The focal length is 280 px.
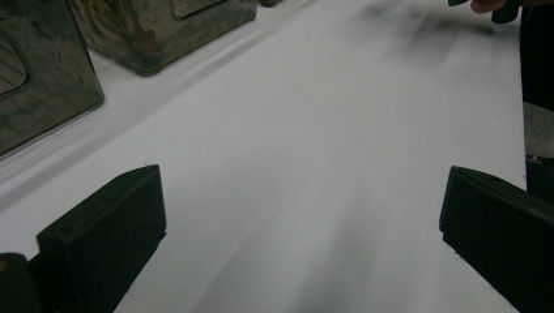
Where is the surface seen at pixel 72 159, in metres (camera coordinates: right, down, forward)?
(-0.115, 0.002, 0.157)

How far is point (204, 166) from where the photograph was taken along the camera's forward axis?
0.541ft

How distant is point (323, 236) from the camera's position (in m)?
0.144

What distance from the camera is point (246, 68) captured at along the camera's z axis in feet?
0.777

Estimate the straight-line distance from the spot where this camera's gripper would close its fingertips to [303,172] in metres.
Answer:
0.057

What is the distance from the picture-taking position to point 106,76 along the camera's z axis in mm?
209

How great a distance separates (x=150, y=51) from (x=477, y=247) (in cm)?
21.6

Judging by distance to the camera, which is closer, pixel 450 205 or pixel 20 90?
pixel 450 205

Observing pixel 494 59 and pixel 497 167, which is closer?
pixel 497 167

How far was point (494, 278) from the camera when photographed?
0.068 m

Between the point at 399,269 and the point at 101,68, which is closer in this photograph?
the point at 399,269

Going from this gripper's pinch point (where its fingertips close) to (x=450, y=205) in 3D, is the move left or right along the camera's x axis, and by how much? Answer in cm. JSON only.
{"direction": "right", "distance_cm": 3.8}

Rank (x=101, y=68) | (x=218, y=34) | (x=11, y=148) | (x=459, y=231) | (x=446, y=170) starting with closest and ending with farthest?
(x=459, y=231) → (x=11, y=148) → (x=446, y=170) → (x=101, y=68) → (x=218, y=34)

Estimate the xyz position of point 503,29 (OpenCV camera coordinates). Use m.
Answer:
(0.289, -0.163, 0.359)

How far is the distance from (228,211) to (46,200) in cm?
9.0

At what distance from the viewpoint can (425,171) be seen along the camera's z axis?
0.598 feet

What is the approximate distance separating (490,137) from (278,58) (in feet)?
0.592

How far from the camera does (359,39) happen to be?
0.970 ft

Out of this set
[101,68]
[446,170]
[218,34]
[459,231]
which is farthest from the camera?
[218,34]

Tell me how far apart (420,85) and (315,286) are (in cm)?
20.5

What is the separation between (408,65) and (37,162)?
0.297 meters

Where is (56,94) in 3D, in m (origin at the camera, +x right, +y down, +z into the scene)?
(-0.125, -0.036, 0.160)

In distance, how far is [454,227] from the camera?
7.7cm

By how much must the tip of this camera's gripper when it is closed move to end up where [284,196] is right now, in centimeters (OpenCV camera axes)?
(-0.6, 1.4, 4.4)

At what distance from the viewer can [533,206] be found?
0.061m

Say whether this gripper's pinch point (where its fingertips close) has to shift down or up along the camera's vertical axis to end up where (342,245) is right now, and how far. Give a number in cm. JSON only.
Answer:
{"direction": "down", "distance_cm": 3.7}

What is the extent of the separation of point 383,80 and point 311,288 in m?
0.193
